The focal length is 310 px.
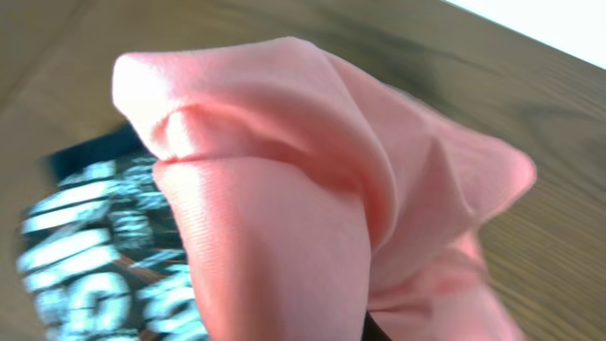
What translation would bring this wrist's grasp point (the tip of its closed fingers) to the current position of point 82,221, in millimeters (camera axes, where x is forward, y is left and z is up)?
(123, 158, -2)

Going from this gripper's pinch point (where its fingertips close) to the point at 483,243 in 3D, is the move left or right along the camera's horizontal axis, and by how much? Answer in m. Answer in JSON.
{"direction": "right", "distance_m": 0.184}

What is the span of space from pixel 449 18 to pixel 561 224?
267 millimetres

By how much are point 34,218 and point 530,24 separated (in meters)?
0.516

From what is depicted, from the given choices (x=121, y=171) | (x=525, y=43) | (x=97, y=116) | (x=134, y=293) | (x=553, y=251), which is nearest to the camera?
(x=134, y=293)

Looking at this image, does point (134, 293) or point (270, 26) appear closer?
point (134, 293)

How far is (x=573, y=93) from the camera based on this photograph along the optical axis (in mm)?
355

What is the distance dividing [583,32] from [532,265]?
0.262m

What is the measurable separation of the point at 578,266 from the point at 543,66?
0.747 feet

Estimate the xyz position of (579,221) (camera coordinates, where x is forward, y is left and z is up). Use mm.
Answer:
(321, -288, -53)

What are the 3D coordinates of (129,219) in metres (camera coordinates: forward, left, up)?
(0.223, 0.128, -0.035)

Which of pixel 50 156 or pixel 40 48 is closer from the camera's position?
pixel 50 156

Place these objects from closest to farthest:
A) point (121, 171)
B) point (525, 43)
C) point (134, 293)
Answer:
point (134, 293) < point (121, 171) < point (525, 43)

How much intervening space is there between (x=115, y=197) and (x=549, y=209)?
41.4 centimetres

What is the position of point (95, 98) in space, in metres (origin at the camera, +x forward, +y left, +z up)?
(0.345, 0.238, 0.082)

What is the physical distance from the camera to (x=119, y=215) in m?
0.224

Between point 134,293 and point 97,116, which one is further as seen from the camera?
point 97,116

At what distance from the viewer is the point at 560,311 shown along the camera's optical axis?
30.0 cm

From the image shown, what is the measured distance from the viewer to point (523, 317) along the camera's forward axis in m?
0.299

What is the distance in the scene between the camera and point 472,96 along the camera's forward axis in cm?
35.3

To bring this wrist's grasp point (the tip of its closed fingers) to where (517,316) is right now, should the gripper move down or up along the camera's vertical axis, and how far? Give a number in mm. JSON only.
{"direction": "down", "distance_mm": 109}

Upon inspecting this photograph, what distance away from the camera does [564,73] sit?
0.361 meters

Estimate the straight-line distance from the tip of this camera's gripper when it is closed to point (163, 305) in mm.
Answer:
153

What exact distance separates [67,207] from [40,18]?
11.69 inches

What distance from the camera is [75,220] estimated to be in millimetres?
218

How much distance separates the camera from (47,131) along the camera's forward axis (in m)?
0.335

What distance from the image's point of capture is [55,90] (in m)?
0.347
